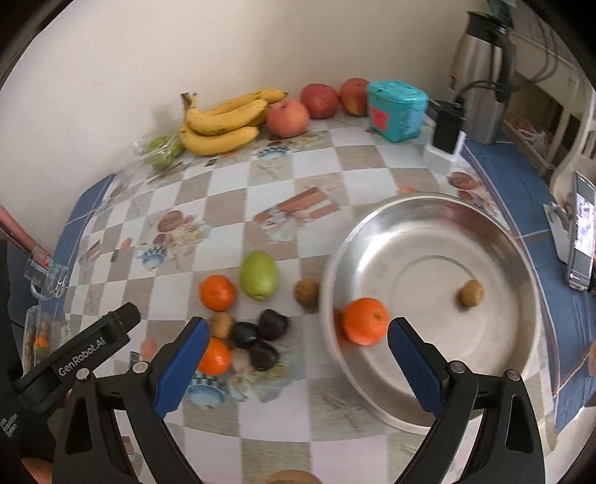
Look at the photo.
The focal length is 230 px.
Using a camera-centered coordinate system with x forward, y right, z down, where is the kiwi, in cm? (16.9, 16.5, 3.5)
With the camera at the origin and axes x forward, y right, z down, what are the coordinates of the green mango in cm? (20.6, -3.5, 1.8)
